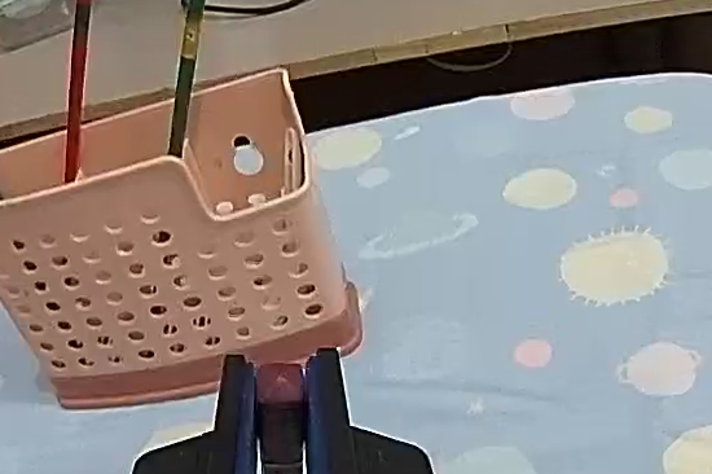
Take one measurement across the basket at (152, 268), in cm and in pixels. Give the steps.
Physical size: about 15.8 cm
Edge pixels: (110, 117), (192, 393)
Size in the image = sqrt((192 - 110)^2 + (393 - 117)^2) = 288 px
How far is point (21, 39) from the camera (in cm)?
94.0
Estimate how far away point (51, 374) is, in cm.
44.8
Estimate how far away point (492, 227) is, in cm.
48.1
